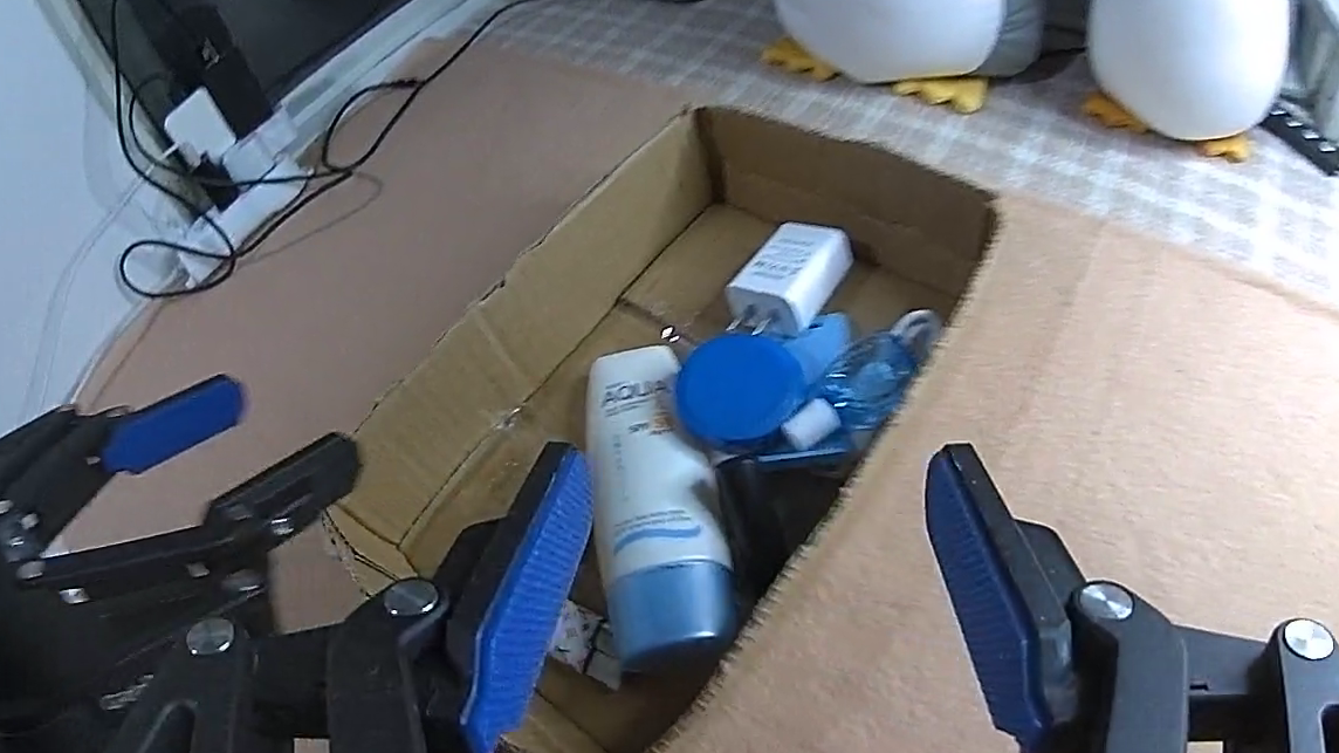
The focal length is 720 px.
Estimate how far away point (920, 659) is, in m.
0.22
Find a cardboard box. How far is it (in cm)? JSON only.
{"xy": [638, 264], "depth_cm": 35.5}
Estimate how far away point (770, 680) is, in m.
0.23
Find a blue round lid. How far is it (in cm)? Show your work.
Pixel: (742, 385)
Edge pixels: (692, 434), (783, 343)
Apparent span = √((783 − 692)² + (434 − 343)²) = 129 px
Physical span ≈ 5.1 cm
Depth = focal length × physical span ÷ apparent span = 720 × 5.1 ÷ 129 = 28.5 cm
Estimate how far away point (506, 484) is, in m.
0.29
